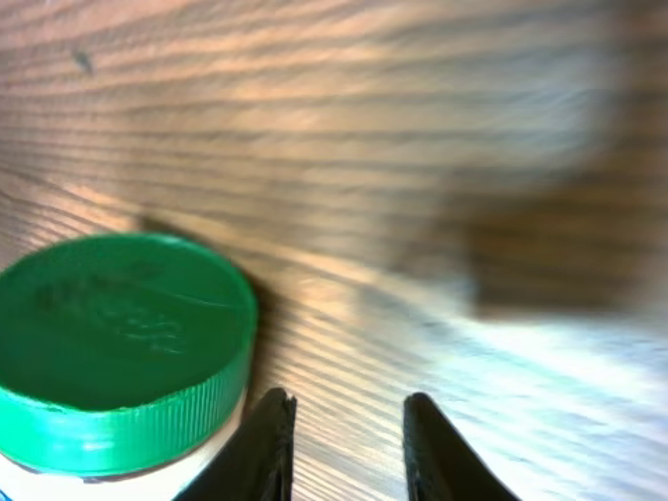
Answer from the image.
The real-world distance between point <326, 215> and point <350, 67> is approximately 37 millimetres.
Looking through the camera, point <455, 443> is about 69 millimetres away.
Point <576, 292> and point <412, 107> are 53 millimetres apart.
In the comparison between point <326, 215> and point <576, 292>, the closer to the camera is point <576, 292>.
